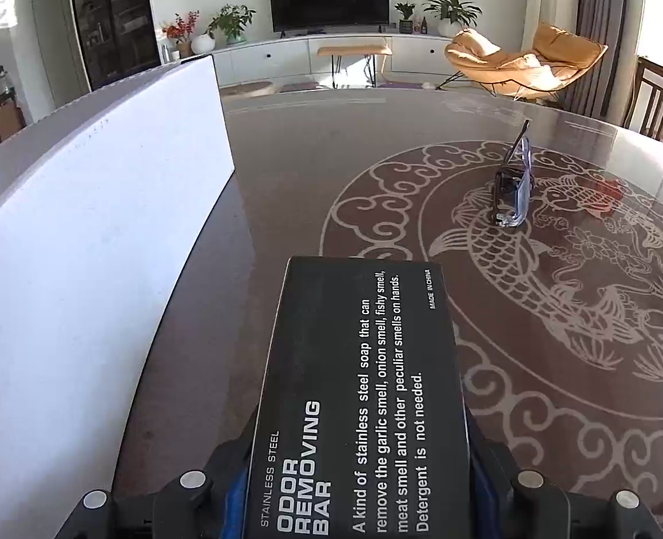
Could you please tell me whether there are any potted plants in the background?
Yes, there are.
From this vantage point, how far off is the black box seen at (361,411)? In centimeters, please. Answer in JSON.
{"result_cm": 8.9}
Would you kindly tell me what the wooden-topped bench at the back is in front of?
The long white cabinet.
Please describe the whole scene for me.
A gripper holds a dark box with white printing above a glossy brown table decorated with a fish and scrollwork pattern. A pair of glasses rests on the table, and a large white object stands on the left. Behind it is a bright living room with a white cabinet, plants, a screen and a tan lounge chair.
